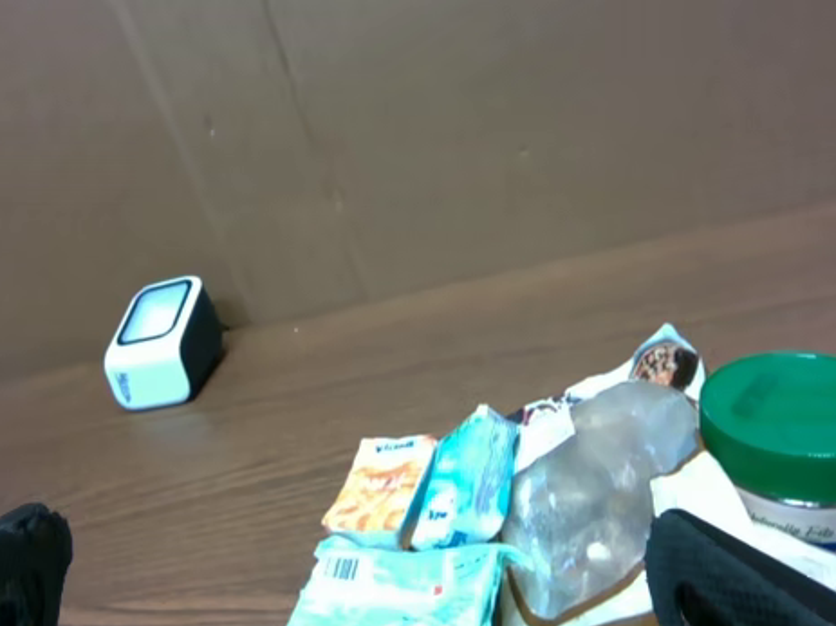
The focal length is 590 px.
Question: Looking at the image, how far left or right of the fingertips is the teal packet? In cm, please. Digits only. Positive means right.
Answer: 1.5

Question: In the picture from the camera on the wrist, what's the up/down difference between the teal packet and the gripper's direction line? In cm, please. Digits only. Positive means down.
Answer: 16.0

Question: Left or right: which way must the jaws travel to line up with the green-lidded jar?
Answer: right

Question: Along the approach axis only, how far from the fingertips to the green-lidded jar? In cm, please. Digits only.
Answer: 10.4

